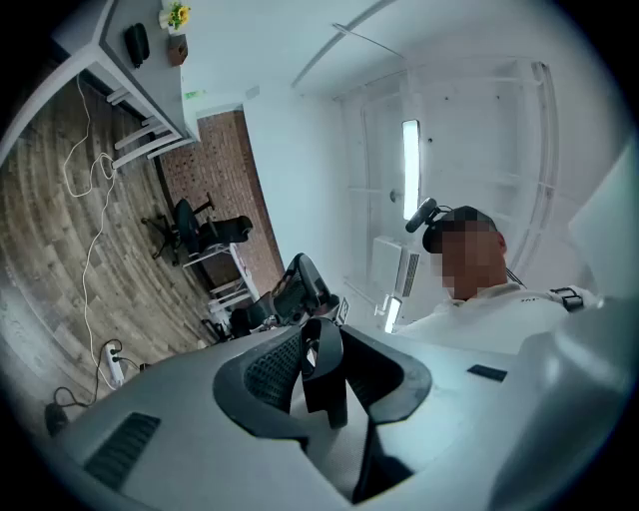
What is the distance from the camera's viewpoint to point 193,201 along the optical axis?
175.5 centimetres

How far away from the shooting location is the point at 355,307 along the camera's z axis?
3.695 metres

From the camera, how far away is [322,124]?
1941 mm

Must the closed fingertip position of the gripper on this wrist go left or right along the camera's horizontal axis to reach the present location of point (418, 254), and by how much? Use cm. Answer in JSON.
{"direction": "right", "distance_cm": 133.3}

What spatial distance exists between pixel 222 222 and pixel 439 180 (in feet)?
9.065

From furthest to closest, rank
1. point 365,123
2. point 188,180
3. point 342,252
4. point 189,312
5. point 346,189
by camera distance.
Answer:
point 342,252 → point 346,189 → point 365,123 → point 188,180 → point 189,312

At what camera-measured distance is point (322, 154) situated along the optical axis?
2.173 meters

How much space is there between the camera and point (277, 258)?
278.2 cm

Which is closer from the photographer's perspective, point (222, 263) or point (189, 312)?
point (189, 312)

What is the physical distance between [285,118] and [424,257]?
2923 millimetres

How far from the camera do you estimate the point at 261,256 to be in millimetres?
2633

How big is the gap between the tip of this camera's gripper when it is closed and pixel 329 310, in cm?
19.6

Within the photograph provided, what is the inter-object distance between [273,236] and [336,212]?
4.112 ft

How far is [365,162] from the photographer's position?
212.5cm

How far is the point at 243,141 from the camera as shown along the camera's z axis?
5.674ft

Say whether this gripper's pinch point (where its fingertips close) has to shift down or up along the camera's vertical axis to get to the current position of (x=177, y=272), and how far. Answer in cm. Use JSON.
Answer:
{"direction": "down", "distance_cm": 16.5}

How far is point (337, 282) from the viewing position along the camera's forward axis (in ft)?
11.992

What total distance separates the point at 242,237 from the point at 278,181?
39.83 inches

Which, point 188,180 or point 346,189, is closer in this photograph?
point 188,180

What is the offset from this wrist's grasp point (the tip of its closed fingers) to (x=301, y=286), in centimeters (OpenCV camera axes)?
(-3.8, 1.0, 18.4)

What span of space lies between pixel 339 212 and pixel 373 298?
6.852ft

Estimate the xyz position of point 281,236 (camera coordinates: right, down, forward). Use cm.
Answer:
(-59.1, -31.9, 250.2)

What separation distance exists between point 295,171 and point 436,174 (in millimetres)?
1959

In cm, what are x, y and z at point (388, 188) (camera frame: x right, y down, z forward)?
(110.7, -102.0, 206.8)

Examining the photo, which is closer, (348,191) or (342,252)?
(348,191)

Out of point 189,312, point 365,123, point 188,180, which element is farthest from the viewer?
point 365,123

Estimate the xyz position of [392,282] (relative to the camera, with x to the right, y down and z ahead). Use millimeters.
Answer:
(1195, 438, 2192)
